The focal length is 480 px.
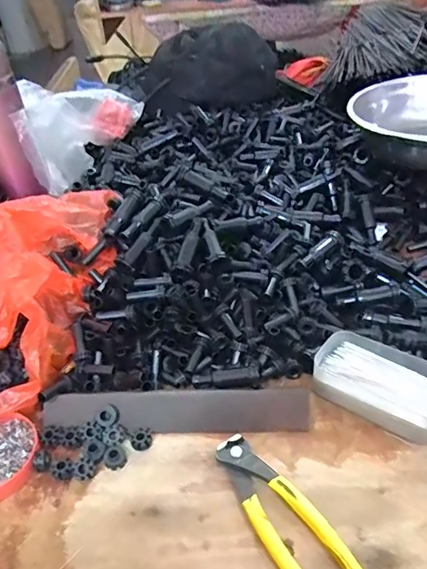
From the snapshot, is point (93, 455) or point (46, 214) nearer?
point (93, 455)

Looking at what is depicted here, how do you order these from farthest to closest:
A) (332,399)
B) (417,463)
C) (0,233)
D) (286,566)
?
(0,233) > (332,399) > (417,463) > (286,566)

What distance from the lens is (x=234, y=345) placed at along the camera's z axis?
47.0cm

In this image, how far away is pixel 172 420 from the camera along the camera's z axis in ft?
1.389

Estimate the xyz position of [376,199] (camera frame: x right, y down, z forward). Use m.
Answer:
(0.226, -0.117, 0.673)

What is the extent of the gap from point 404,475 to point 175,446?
0.633ft

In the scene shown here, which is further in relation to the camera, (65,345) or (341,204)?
(341,204)

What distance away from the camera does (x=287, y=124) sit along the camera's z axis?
75.6cm

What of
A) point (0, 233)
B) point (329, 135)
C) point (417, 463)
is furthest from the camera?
point (329, 135)

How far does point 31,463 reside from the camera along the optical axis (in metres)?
0.395

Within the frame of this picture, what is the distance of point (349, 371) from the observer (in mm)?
445

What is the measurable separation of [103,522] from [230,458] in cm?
11.2

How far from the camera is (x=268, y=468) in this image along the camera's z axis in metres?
0.378

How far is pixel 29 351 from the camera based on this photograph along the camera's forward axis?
16.62 inches

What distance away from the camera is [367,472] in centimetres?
38.0

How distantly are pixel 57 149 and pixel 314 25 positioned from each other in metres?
1.963

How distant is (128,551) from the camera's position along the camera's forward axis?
13.66 inches

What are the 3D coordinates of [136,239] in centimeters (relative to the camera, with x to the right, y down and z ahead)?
(-7.9, -4.6, 49.9)

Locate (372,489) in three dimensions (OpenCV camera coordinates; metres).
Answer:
(0.127, 0.163, 0.368)

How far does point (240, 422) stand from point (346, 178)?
41.8cm

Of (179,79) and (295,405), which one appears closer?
(295,405)

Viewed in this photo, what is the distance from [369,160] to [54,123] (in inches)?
17.46

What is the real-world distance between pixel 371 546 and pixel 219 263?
11.14 inches
